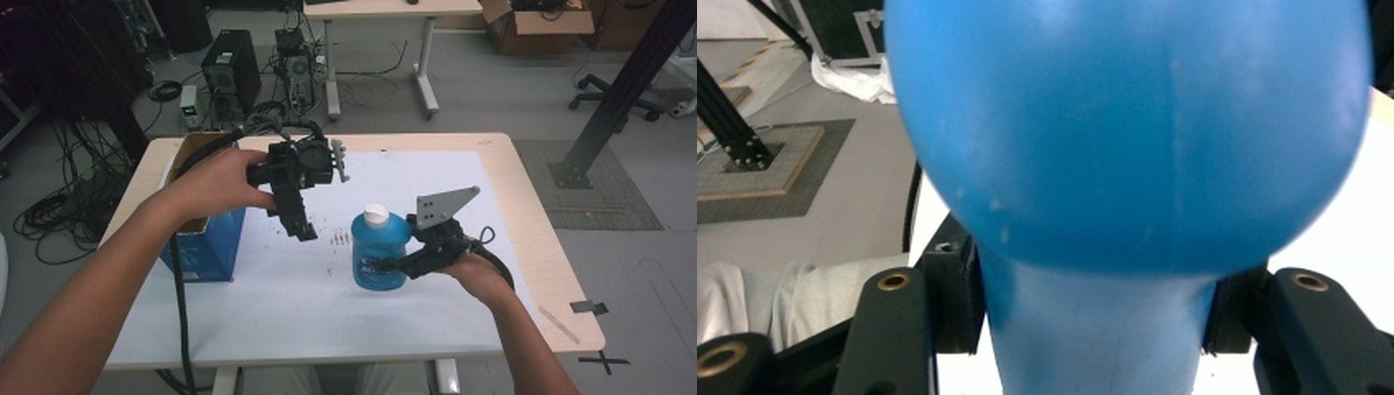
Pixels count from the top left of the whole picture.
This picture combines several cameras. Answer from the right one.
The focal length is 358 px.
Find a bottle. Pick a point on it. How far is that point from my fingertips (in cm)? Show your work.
Where the fingertips would meet: pixel (1073, 224), depth ≈ 11.2 cm
Bottle: pixel (1125, 140), depth ≈ 4.2 cm
Ahead = object depth − fingertip depth = 4.2 − 11.2 = -7.0 cm
Right of the fingertips ≈ 0.1 cm
Down from the fingertips ≈ -1.5 cm
Total distance = √(ahead² + right² + down²) = √((-7.0)² + 0.1² + (-1.5)²) = 7.2 cm
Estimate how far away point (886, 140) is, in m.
1.52
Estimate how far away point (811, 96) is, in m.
1.82
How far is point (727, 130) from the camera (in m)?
1.29
